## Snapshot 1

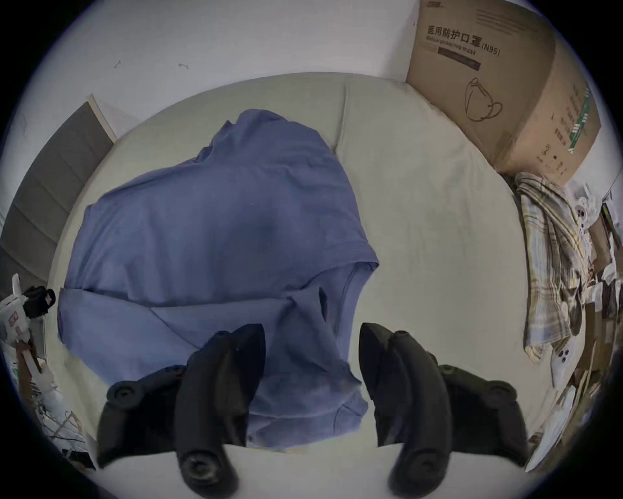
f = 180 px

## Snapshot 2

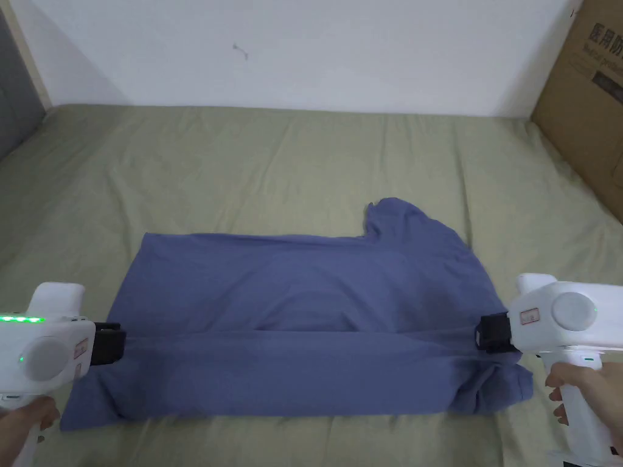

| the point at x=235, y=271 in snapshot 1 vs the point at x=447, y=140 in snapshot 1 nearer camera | point at x=235, y=271 in snapshot 1 |
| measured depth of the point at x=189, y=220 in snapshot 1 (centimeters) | 19.3 |
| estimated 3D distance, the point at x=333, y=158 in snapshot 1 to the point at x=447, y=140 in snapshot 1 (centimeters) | 28.8 |
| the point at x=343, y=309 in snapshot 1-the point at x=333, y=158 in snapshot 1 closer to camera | point at x=343, y=309 in snapshot 1 |
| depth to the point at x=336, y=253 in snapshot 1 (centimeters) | 16.5 |
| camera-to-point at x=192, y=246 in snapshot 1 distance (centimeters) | 17.8 |
